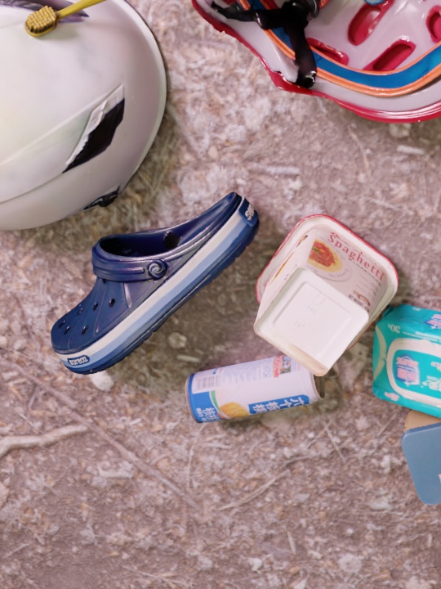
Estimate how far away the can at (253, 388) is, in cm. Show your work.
Edges: (187, 401), (314, 377)
Actual span ≈ 13.1 cm
Span in pixels = √((314 − 187)² + (401 − 377)²) = 129 px
Focal length ≈ 750 px
Depth = focal length × actual span / span in pixels = 750 × 13.1 / 129 = 76.2 cm
